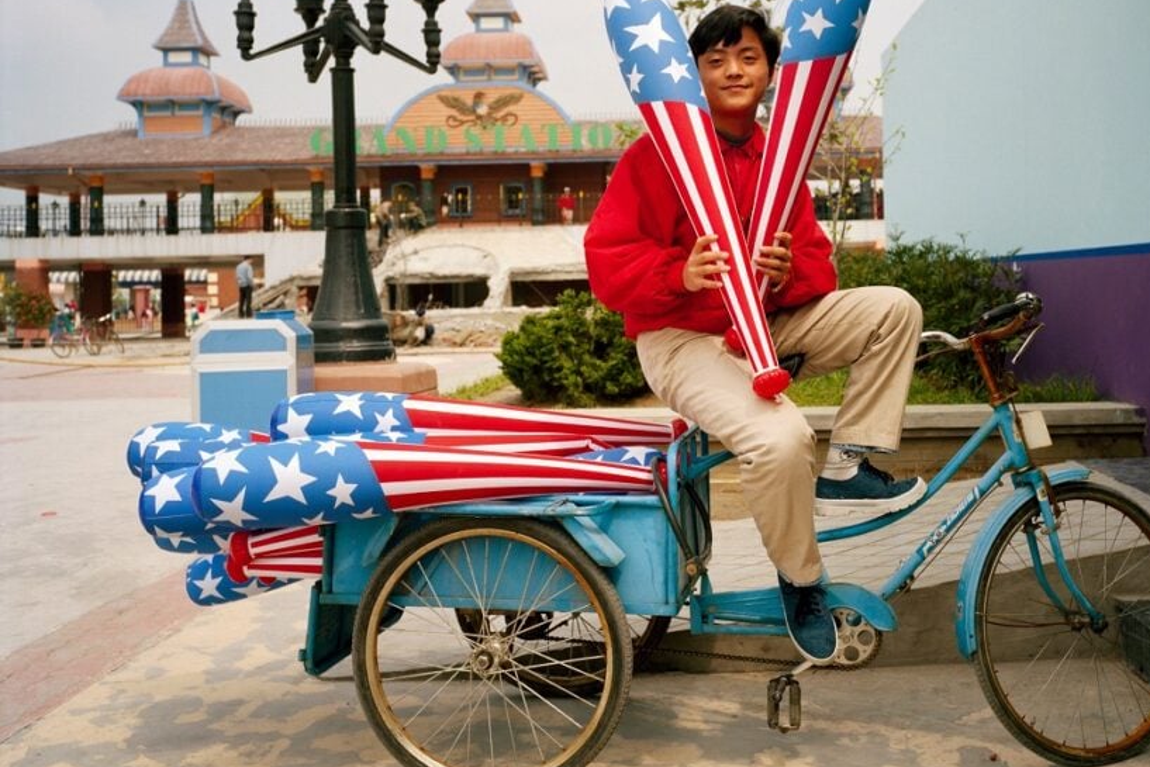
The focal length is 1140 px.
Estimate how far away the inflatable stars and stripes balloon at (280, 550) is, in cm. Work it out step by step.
Edge pixels: (226, 554), (324, 552)
Physical size ≈ 27.0 cm
Size in the image = √((324 - 226)² + (554 - 552)²) = 98 px
Depth = focal length × physical size / size in the image = 1140 × 27.0 / 98 = 314.1 cm
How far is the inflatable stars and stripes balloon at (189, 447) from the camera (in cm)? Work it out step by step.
Edge pixels: (132, 474), (268, 433)
Physical size ≈ 40.7 cm
Size in the image = √((268 - 132)² + (474 - 433)²) = 142 px
Depth = focal length × physical size / size in the image = 1140 × 40.7 / 142 = 326.7 cm
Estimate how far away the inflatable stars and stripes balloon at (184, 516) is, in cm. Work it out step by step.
Edge pixels: (144, 530), (229, 530)
Physical size ≈ 22.0 cm
Size in the image = 229 - 144 = 85 px
Depth = focal length × physical size / size in the image = 1140 × 22.0 / 85 = 295.1 cm
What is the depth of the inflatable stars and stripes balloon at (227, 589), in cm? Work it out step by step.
Edge pixels: (189, 600), (290, 580)
Physical size ≈ 30.3 cm
Size in the image = √((290 - 189)² + (600 - 580)²) = 103 px
Depth = focal length × physical size / size in the image = 1140 × 30.3 / 103 = 335.4 cm
